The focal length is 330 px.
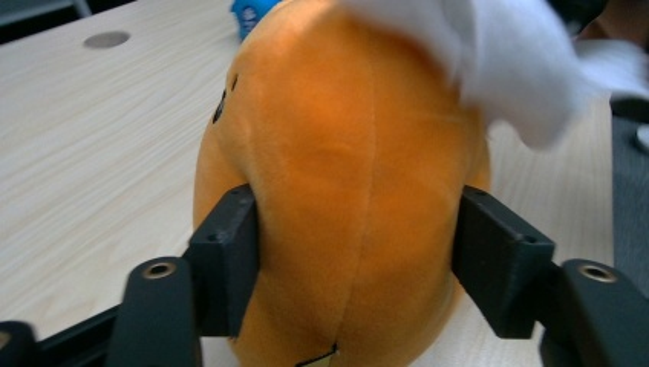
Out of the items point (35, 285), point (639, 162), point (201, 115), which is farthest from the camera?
point (639, 162)

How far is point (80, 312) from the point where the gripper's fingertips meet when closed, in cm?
15.5

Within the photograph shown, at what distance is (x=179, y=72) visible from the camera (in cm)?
33.2

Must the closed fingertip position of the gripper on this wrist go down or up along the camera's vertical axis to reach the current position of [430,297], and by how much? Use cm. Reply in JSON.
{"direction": "down", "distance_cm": 2.4}

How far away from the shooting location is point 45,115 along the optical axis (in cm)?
28.2

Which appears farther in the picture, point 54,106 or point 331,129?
point 54,106

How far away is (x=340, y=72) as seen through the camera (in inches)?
3.05

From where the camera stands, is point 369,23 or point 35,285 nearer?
point 369,23

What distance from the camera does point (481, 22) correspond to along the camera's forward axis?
70 mm

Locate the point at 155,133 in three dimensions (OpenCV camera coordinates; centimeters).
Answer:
(-13.5, -4.0, 26.6)

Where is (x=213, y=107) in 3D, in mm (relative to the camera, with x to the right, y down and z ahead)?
(-96, -66, 291)

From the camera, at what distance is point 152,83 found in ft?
1.044

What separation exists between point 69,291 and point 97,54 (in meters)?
0.296

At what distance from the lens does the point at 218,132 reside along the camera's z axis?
0.094 metres

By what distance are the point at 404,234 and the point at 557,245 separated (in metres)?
0.169

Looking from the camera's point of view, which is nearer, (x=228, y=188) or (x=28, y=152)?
(x=228, y=188)

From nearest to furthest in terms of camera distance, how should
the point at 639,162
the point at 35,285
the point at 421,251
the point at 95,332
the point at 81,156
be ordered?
the point at 95,332 < the point at 421,251 < the point at 35,285 < the point at 81,156 < the point at 639,162

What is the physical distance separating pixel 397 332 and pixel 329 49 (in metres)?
0.074

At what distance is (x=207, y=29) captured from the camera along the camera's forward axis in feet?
1.329

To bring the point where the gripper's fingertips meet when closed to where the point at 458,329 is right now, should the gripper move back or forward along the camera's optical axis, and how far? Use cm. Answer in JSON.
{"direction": "forward", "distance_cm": 4.9}

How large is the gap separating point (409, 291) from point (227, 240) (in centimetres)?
4.8

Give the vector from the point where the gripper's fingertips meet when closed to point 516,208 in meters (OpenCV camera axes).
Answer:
(0.116, 0.010, 0.103)

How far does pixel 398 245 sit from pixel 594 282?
1.50 inches

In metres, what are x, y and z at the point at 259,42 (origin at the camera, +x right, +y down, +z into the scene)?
(-0.016, -0.035, 0.082)

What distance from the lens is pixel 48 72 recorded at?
0.332 m

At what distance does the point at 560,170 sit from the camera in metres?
0.241

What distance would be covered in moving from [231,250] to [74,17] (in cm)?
210.9
